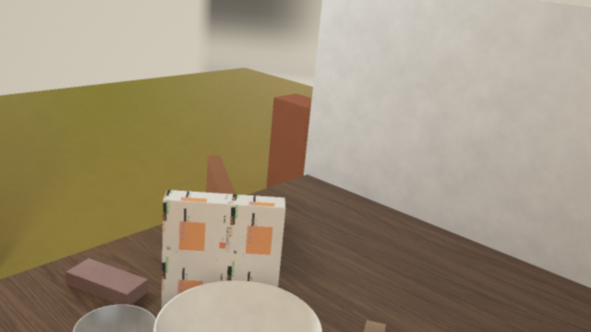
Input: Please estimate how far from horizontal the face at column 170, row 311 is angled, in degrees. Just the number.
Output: 88
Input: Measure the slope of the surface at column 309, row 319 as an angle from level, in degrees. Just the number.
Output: 88
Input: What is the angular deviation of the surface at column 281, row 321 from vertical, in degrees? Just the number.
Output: 8
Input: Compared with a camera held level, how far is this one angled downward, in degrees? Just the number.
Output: 21
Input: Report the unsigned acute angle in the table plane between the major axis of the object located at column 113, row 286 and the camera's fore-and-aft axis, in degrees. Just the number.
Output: 68
